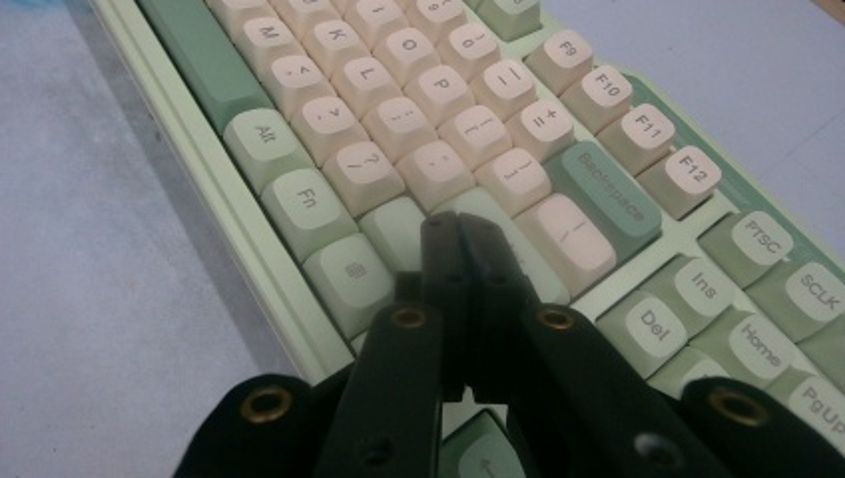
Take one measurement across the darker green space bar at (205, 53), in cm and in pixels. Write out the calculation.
Actual size ≈ 1.7 cm
Endpoints: (179, 70), (228, 39)
Size in pixels = sqrt((228 - 179)^2 + (70 - 39)^2) = 58 px
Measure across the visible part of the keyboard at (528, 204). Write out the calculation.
Actual size ≈ 19.3 cm
Endpoints: (180, 159), (814, 242)
Size in pixels = sqrt((814 - 180)^2 + (242 - 159)^2) = 639 px
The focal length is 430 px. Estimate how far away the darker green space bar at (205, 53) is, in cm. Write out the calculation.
Distance = focal length * actual size / size in pixels = 430 * 1.7 / 58 = 12.6 cm
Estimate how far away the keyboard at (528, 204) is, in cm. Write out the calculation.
Distance = focal length * actual size / size in pixels = 430 * 19.3 / 639 = 13.0 cm
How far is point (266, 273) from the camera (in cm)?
10.8
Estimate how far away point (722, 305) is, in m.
0.112
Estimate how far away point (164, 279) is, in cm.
12.2
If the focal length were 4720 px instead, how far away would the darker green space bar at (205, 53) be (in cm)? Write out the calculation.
Distance = focal length * actual size / size in pixels = 4720 * 1.7 / 58 = 138.3 cm
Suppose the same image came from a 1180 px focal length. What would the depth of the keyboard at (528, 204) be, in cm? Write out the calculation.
Distance = focal length * actual size / size in pixels = 1180 * 19.3 / 639 = 35.6 cm
